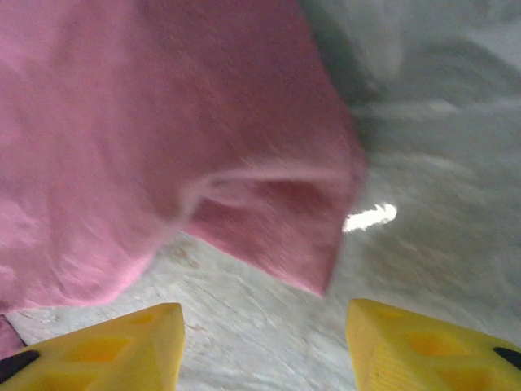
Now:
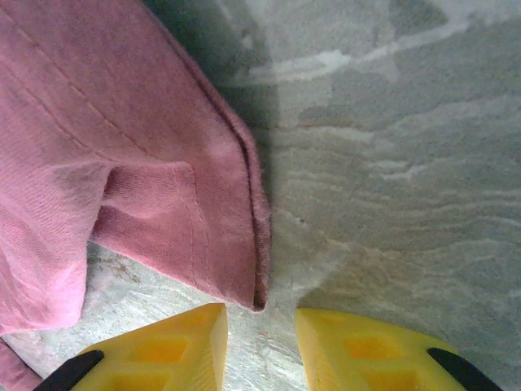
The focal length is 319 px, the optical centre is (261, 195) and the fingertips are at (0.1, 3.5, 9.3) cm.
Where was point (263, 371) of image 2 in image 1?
[303, 354]
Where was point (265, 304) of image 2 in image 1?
[329, 291]
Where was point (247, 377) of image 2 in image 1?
[285, 360]
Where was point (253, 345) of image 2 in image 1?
[300, 330]
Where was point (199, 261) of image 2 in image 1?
[277, 253]
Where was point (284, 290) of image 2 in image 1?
[345, 280]
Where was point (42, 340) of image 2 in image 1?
[57, 320]
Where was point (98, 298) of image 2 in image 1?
[144, 281]
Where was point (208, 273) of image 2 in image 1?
[284, 263]
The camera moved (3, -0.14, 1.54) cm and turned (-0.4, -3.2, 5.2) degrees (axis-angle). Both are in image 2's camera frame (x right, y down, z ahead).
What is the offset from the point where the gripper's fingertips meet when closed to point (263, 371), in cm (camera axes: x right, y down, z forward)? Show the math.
Match in image 1: (303, 354)
Lens distortion: small
With the camera's turn undone = (303, 354) rotated by (0.4, 3.2, -5.2) degrees = (335, 348)
Disparity in x = 335 - 263 = 72 px
Pixels from centre = 335 - 261 = 74 px
Depth = (focal length * move right - pixels from centre * move ahead) / disparity = (319 * 3 - 74 * 1.54) / 72 = (957 - 113.96) / 72 = 843.04 / 72 = 11.7 cm
Right of the camera = (x - centre x) * depth / focal length = (263 - 261) * 11.7 / 319 = 0.1 cm
Down from the camera = (y - centre y) * depth / focal length = (371 - 195) * 11.7 / 319 = 6.5 cm
From the fingertips = (right, down, depth) - fingertips = (0.1, 6.5, 11.7) - (0.1, 3.5, 9.3) = (0.0, 3.0, 2.4) cm
Is that point where the fingertips would close? no
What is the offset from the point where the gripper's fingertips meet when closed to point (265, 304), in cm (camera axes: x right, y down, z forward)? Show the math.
Match in image 1: (329, 291)
Lens distortion: small
With the camera's turn undone = (329, 291) rotated by (0.4, 3.2, -5.2) degrees = (356, 282)
Disparity in x = 356 - 265 = 91 px
Pixels from centre = 356 - 261 = 95 px
Depth = (focal length * move right - pixels from centre * move ahead) / disparity = (319 * 3 - 95 * 1.54) / 91 = (957 - 146.3) / 91 = 810.7 / 91 = 8.9 cm
Right of the camera = (x - centre x) * depth / focal length = (265 - 261) * 8.9 / 319 = 0.1 cm
Down from the camera = (y - centre y) * depth / focal length = (304 - 195) * 8.9 / 319 = 3.0 cm
From the fingertips = (right, down, depth) - fingertips = (0.1, 3.0, 8.9) - (0.1, 3.5, 9.3) = (0.0, -0.5, -0.4) cm
Is that point where the fingertips would close? yes
